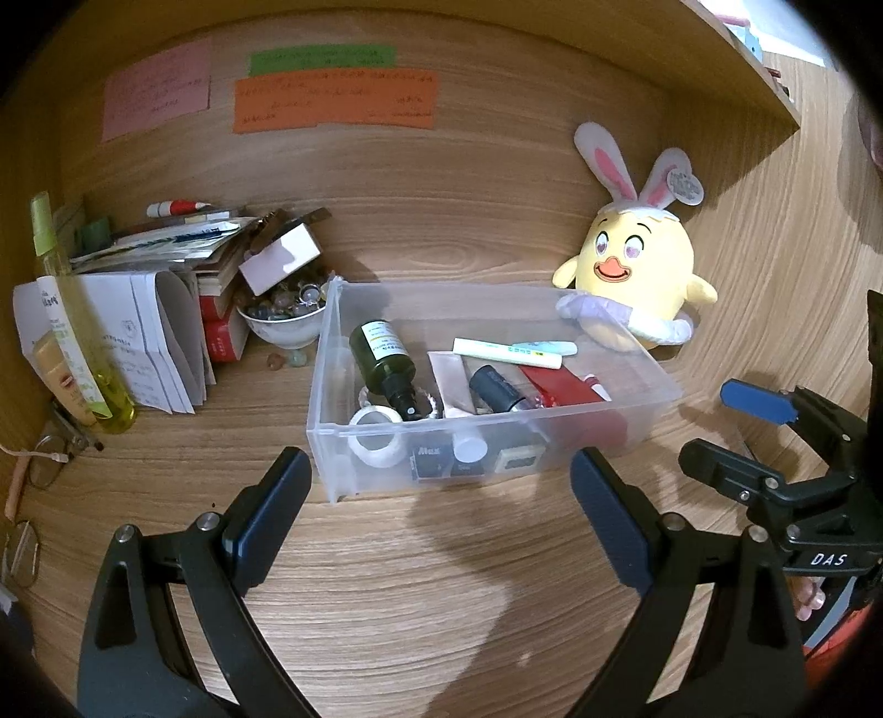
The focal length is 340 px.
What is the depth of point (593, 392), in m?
0.292
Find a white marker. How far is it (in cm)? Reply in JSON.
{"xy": [467, 347], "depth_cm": 32.4}
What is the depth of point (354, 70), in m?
0.234
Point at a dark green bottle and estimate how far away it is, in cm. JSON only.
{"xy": [387, 370], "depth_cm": 24.9}
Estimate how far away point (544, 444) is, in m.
0.208
